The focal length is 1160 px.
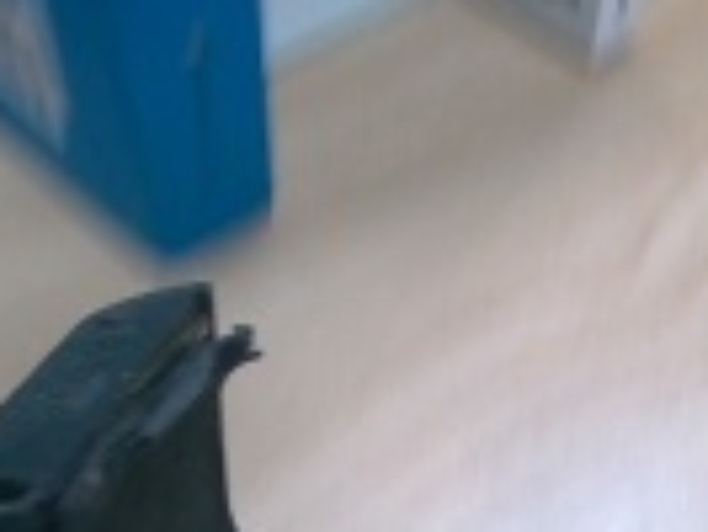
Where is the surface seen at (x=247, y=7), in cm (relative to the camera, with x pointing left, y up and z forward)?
(1.7, 4.3, 19.4)

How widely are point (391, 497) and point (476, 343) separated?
0.118 ft

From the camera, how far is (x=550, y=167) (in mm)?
243

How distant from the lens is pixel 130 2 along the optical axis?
177mm

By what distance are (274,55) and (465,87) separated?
0.04 meters

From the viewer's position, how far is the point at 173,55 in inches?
7.47

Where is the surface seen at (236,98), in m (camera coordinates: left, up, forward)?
(0.020, 0.029, 0.206)

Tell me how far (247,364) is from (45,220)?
54 millimetres

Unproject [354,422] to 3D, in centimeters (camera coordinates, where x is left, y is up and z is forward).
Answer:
(0.0, -2.7, 20.1)

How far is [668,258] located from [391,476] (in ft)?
0.24

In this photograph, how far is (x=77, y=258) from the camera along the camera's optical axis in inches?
8.84

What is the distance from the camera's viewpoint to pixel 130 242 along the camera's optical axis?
0.734ft

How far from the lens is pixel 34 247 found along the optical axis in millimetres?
226

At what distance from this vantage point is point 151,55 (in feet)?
0.61

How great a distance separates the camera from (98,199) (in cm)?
22.3

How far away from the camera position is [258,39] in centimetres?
20.0

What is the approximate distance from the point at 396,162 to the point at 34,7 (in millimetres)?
80

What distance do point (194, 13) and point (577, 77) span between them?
107 mm
